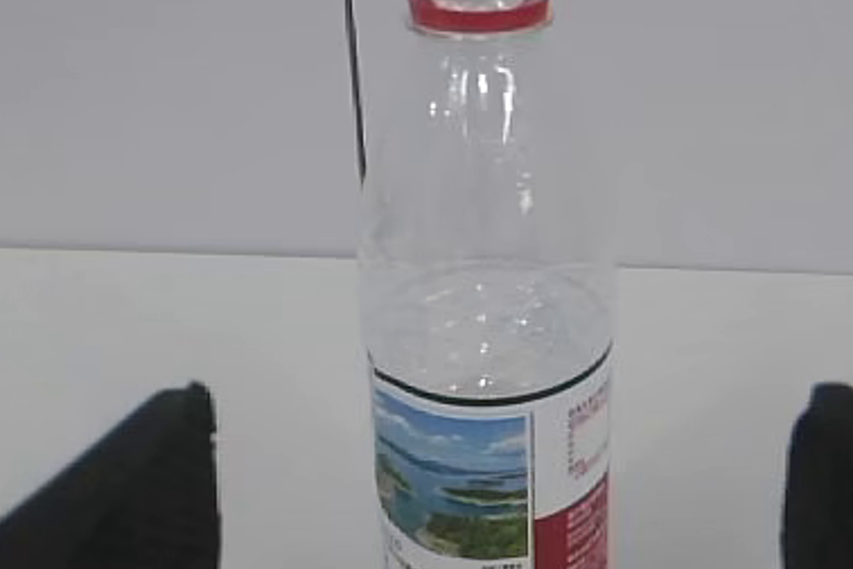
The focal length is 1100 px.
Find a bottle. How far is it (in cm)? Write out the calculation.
Location: (486, 269)
Endpoints: (366, 344), (610, 344)
Size in pixels = 610 - 366 = 244 px
True size ≈ 5.8 cm
Depth = focal length · true size / size in pixels = 1100 · 5.8 / 244 = 26.1 cm
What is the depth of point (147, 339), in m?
0.502
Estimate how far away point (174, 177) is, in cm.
55.3
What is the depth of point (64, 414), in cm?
45.4
